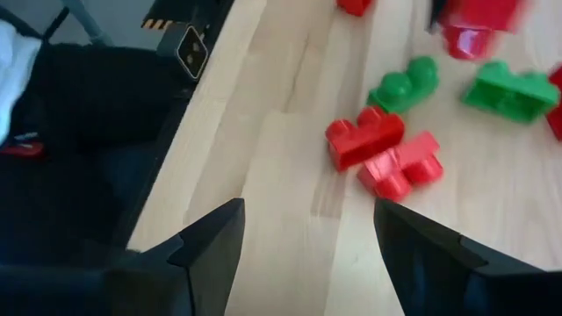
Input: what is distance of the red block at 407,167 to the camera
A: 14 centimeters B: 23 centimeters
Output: B
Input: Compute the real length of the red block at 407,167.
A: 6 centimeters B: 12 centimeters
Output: A
